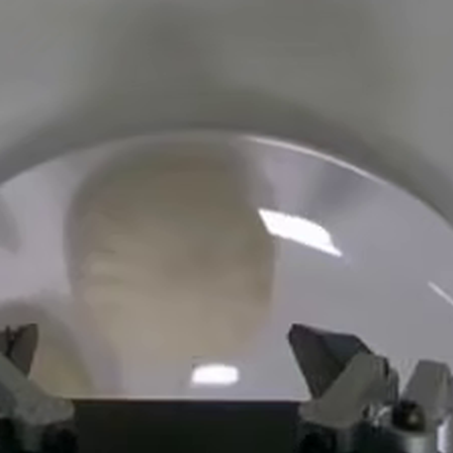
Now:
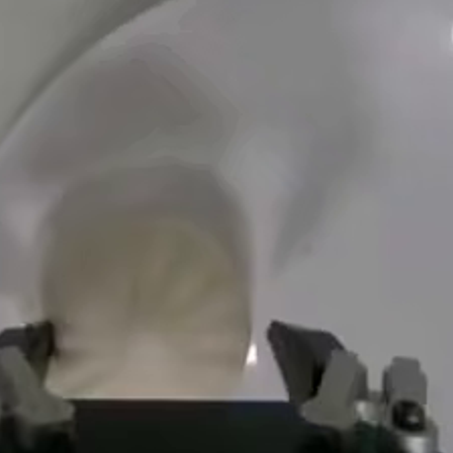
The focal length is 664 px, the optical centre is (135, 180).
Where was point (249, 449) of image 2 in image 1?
on the gripper
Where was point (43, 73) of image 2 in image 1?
out of view
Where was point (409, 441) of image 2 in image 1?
on the gripper
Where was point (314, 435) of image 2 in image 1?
on the gripper
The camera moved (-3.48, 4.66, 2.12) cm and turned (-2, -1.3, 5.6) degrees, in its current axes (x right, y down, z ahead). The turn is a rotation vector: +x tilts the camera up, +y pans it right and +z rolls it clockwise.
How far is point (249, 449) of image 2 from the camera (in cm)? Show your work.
Match in image 1: it moves with the camera, so can't triangulate
Estimated depth ≈ 14.6 cm
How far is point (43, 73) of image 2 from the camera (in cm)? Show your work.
Match in image 1: out of view, so can't triangulate
Estimated depth ≈ 25.9 cm
